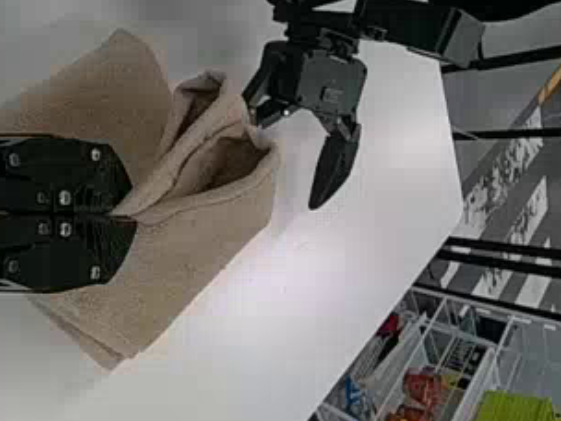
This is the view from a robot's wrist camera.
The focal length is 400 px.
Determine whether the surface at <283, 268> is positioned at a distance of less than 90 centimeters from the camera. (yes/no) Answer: Yes
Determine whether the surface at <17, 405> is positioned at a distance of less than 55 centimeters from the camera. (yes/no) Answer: Yes
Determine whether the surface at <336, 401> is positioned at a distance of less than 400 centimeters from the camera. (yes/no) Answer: Yes
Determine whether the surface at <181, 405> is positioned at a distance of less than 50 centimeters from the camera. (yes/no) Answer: Yes
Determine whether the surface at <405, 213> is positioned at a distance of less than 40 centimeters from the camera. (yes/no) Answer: No
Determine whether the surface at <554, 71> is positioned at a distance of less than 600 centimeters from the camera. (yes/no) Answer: Yes
